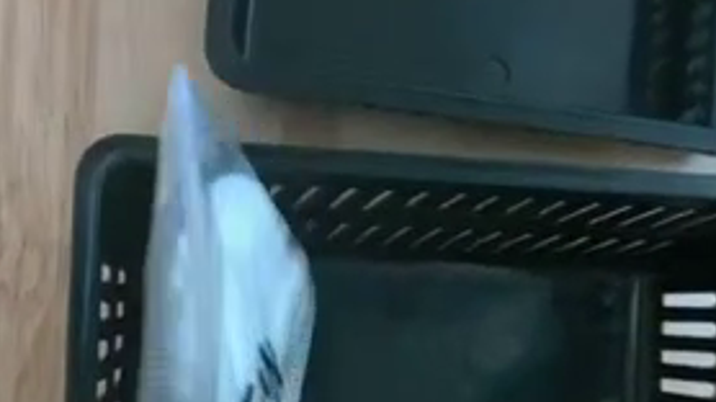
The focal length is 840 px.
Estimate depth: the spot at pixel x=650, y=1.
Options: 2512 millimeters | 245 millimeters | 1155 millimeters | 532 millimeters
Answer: 245 millimeters
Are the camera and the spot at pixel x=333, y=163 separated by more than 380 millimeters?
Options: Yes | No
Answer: No
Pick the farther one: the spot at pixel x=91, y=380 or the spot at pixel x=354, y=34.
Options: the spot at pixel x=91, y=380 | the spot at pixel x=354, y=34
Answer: the spot at pixel x=354, y=34
